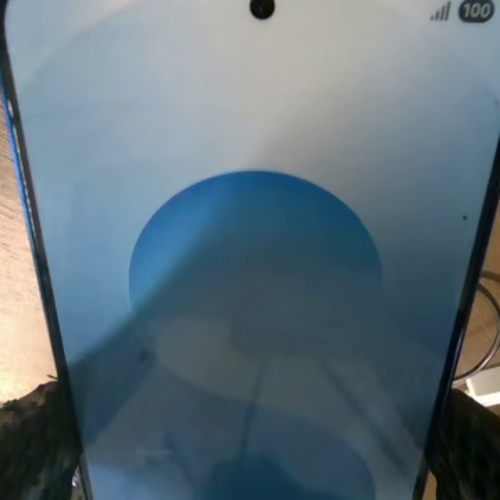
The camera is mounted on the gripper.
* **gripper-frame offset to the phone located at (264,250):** Right by 0.1 cm, up by 4.0 cm, back by 0.5 cm.
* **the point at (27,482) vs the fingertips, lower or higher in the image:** Lower.
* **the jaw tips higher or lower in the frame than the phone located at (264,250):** Lower.
